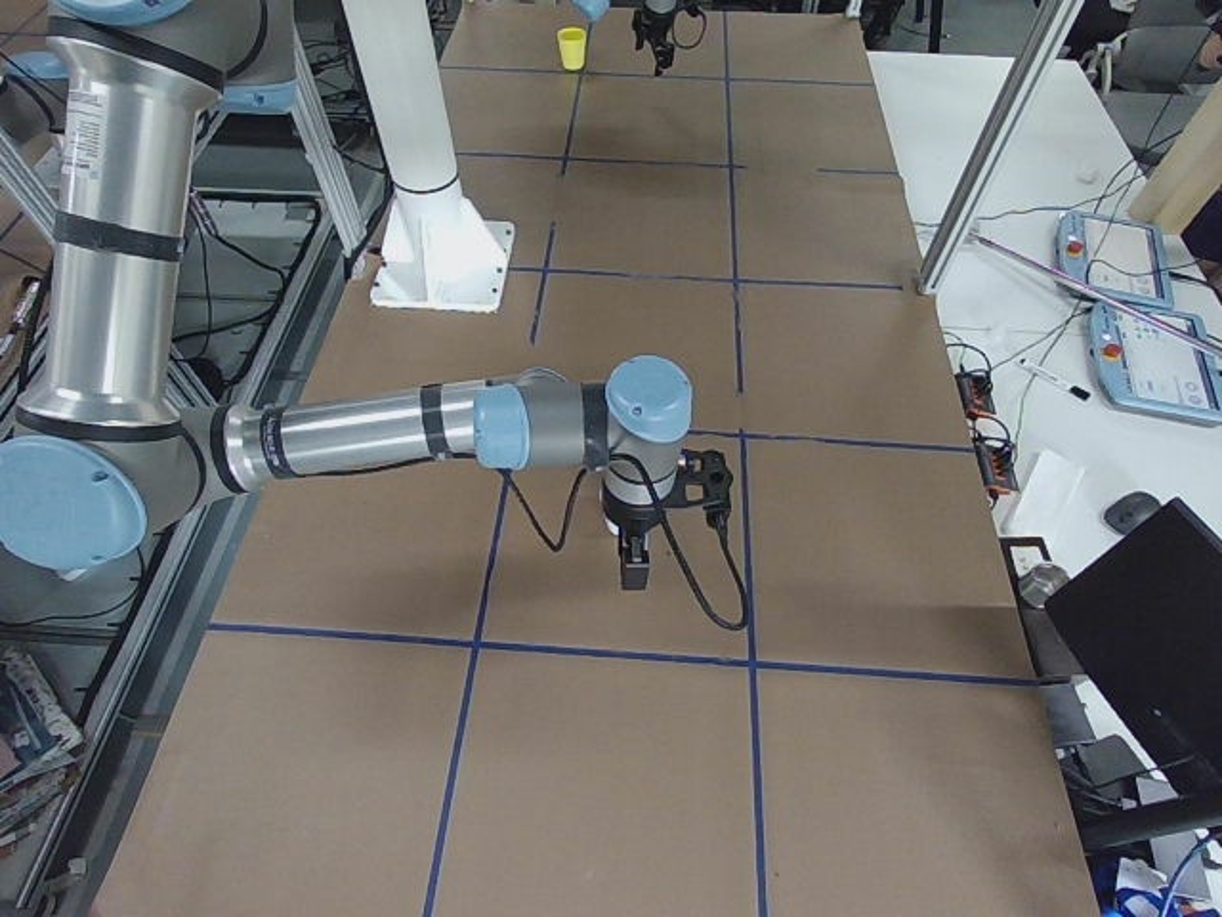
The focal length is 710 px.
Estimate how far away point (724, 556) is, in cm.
110.7
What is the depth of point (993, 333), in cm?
151.3
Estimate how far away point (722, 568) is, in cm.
109.4
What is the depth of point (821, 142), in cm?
177.2
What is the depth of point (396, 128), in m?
1.17
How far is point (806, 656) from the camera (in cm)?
101.4
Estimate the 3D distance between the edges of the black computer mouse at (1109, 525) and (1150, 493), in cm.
10.5
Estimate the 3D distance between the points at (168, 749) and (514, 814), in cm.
47.3
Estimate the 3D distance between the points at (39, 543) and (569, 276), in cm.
107.2
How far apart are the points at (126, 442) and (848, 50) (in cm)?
216.0
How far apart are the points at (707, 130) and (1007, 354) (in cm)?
89.6
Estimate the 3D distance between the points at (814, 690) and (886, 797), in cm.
15.3
